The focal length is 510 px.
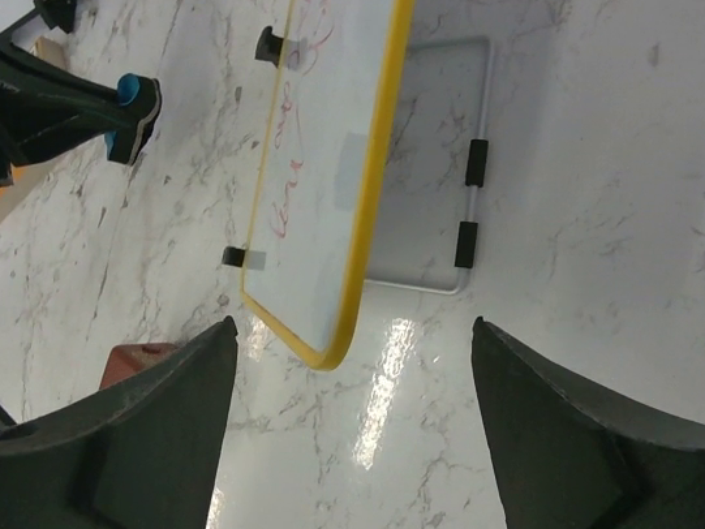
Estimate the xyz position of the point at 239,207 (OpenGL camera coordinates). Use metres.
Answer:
(-0.087, 0.044, -0.393)

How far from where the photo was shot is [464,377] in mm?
287

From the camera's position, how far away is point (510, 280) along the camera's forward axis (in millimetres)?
278

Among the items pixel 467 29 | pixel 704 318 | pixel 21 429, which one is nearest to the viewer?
pixel 21 429

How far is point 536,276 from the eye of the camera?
0.271 m

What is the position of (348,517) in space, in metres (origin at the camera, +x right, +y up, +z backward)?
(-0.002, -0.160, -0.319)

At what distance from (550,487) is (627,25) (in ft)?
0.839

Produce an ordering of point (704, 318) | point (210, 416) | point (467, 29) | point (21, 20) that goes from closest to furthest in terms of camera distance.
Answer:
point (210, 416)
point (704, 318)
point (467, 29)
point (21, 20)

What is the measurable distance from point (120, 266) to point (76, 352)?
0.343 feet

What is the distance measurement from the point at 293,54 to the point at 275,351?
0.196 meters

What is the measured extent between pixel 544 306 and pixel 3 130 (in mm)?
345

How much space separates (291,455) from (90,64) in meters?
0.448

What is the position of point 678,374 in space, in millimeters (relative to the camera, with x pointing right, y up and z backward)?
(151, -51, -232)

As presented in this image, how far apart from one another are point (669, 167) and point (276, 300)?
0.653 feet

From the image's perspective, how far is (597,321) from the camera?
9.95 inches

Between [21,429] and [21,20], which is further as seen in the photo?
[21,20]

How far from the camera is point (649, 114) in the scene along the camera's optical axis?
0.813 feet

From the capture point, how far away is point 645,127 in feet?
0.815

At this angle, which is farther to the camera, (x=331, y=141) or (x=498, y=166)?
(x=498, y=166)

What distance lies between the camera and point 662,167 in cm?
24.3

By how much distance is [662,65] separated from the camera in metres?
0.247

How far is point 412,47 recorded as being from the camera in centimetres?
32.4

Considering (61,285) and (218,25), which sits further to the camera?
(61,285)
